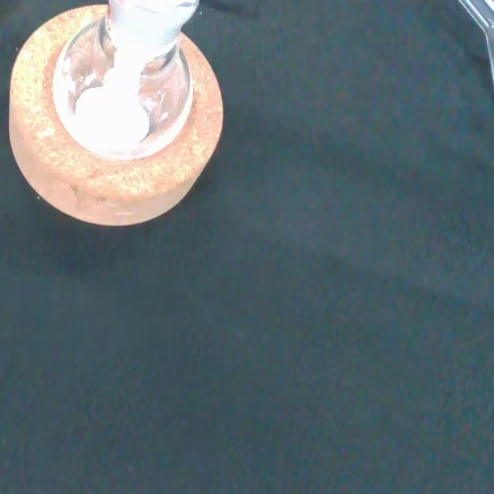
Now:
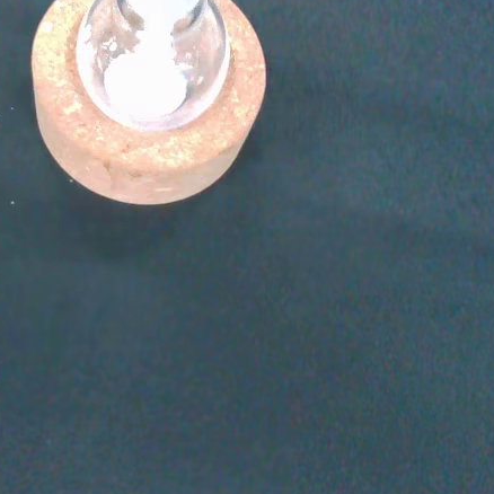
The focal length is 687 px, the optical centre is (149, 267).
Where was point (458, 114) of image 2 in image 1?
[389, 164]
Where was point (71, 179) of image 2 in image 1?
[38, 196]
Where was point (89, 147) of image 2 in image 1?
[59, 170]
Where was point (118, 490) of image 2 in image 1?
[65, 487]
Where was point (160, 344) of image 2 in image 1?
[112, 355]
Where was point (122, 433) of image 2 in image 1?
[72, 436]
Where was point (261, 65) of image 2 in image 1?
[219, 108]
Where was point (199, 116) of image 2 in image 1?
[161, 150]
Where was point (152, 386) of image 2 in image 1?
[102, 393]
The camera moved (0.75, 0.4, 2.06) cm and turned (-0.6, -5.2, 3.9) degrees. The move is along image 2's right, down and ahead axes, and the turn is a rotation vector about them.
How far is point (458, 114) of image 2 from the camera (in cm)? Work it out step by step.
Same point in image 1: (389, 164)
Lens distortion: small
With the camera's turn undone = (389, 164) rotated by (0.6, 5.2, -3.9) degrees = (454, 134)
Shift in y = 134 - 114 = 20 px
Pixels from centre = 134 - 267 = -133 px
Depth = (focal length × move down - pixels from centre × move ahead) / shift = (687 × 0.4 - (-133) × 2.06) / 20 = (274.8 - (-273.98)) / 20 = 548.78 / 20 = 27.4 cm
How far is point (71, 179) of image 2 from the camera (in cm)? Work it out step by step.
Same point in image 1: (38, 196)
Lens distortion: small
With the camera's turn undone = (38, 196) rotated by (0.6, 5.2, -3.9) degrees = (96, 195)
Shift in x = 96 - 71 = 25 px
Pixels from centre = 96 - 149 = -53 px
Depth = (focal length × move right - pixels from centre × move ahead) / shift = (687 × 0.75 - (-53) × 2.06) / 25 = (515.25 - (-109.18)) / 25 = 624.43 / 25 = 25.0 cm
